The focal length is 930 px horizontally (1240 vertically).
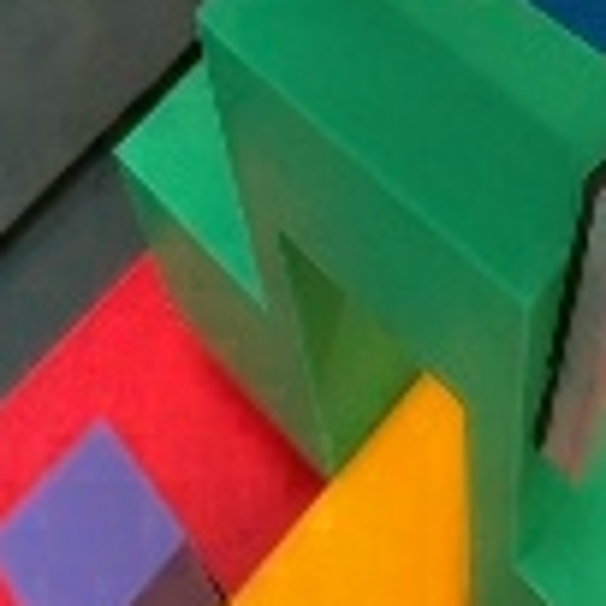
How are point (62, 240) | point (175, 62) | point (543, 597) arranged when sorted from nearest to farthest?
point (543, 597)
point (62, 240)
point (175, 62)

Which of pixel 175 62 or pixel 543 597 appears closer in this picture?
pixel 543 597

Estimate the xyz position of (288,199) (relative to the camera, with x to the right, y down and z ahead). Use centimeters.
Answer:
(-0.2, -1.3, 15.7)

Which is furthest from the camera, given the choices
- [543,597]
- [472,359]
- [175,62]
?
[175,62]

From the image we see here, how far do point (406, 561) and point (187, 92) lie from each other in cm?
9.8

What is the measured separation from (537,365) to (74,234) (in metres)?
0.267

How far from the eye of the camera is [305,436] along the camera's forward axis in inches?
8.68

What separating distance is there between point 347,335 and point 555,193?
0.081 metres

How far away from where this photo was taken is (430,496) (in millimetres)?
202

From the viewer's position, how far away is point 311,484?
24.0cm

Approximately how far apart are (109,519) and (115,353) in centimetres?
8.9

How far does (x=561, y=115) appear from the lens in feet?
0.424

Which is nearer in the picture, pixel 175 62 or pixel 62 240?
pixel 62 240

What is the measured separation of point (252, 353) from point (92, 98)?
7.12 inches

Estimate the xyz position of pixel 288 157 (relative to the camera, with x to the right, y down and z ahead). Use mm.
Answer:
(-2, -17, 149)

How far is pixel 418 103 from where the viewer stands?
135mm

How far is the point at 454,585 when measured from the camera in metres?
0.193

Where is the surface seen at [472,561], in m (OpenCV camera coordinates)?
(0.033, 0.038, 0.177)

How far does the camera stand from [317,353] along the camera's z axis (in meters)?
0.195

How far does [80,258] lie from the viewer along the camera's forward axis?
0.358 meters

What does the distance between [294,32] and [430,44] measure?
0.021 m

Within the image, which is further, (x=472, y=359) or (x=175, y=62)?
(x=175, y=62)

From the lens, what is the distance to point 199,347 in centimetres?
26.4
